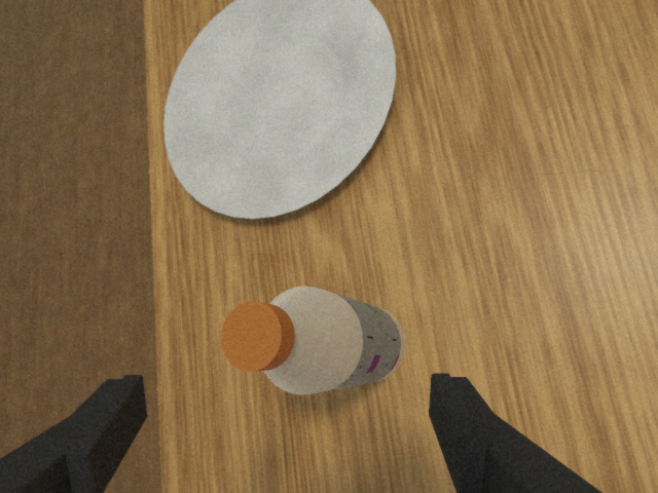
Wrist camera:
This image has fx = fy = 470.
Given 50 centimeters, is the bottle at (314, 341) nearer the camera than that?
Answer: yes
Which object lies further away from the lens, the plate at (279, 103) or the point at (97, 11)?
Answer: the point at (97, 11)
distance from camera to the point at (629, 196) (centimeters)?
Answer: 31.8 centimeters
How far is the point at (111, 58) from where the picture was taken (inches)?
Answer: 76.3 inches
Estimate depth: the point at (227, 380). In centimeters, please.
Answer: 40.2 centimeters
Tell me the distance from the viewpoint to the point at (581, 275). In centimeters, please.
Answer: 31.9 centimeters
